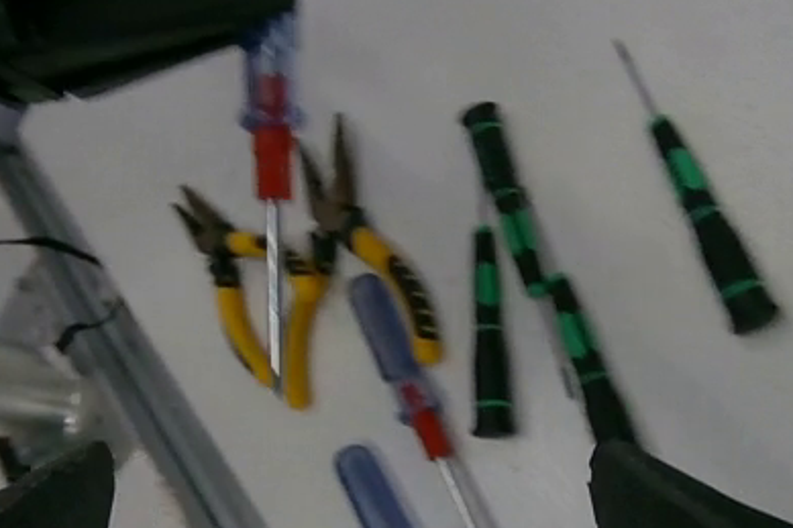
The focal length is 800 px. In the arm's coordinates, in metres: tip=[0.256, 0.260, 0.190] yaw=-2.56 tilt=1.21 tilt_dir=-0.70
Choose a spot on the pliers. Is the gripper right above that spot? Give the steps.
Pliers: at (219, 239)
Where the gripper would land: (663, 508)
Error right in the image ≈ -0.232 m
Error up in the image ≈ 0.164 m
Image right, in the arm's axes = (cos(yaw), sin(yaw)) = (cos(-2.56), sin(-2.56)) = (-0.836, -0.549)
Image up, in the arm's axes = (-sin(yaw), cos(yaw)) = (0.549, -0.836)
Move = error right · image right + error up · image up = -0.232 · (-0.836, -0.549) + 0.164 · (0.549, -0.836) = (0.284, -0.010) m
Target = tip + move = (0.256, 0.260) + (0.284, -0.010) = (0.540, 0.250) m
Length of the move = √(0.284² + (-0.010)²) = 0.284 m
Lined up (within 0.02 m)? 0.284 ≥ 0.02, so no
